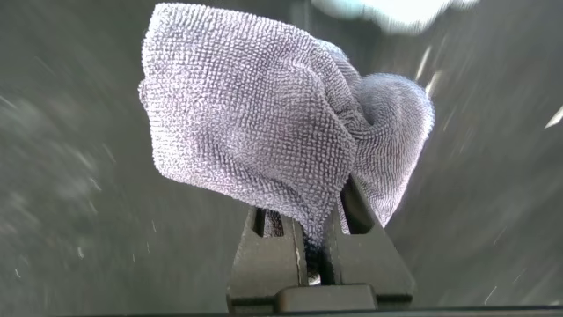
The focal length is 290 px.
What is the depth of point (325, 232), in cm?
8.2
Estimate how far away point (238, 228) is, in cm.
19.8
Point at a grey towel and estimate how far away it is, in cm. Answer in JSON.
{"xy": [263, 114], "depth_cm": 7.9}
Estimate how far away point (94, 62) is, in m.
0.162
